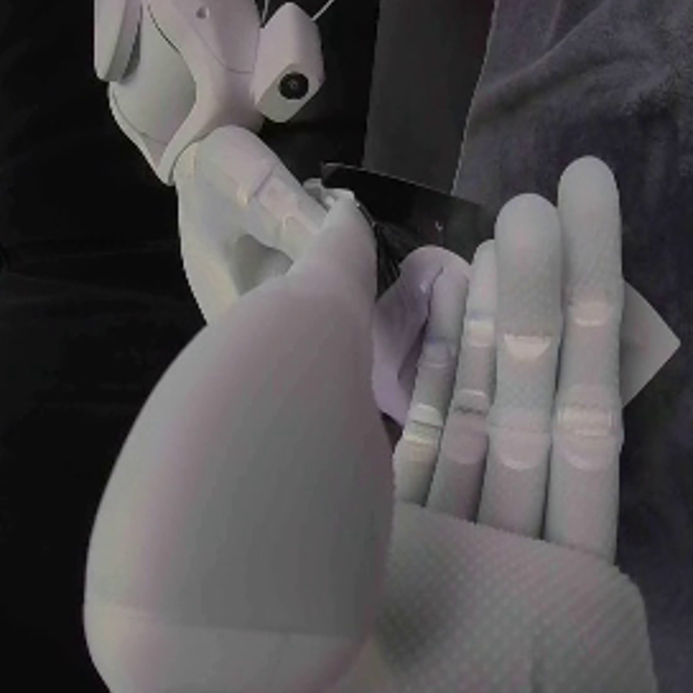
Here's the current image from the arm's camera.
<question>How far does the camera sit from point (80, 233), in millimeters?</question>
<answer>About 1250 mm.</answer>
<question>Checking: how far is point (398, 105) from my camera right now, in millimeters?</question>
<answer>Looks like 427 mm.</answer>
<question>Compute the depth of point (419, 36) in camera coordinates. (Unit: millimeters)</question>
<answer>Roughly 340 mm from the viewpoint.</answer>
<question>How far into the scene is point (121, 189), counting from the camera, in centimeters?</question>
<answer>About 119.3 cm from the camera.</answer>
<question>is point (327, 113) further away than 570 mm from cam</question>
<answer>yes</answer>
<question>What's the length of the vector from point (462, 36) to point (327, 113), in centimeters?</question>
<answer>I get 99.9 cm.</answer>
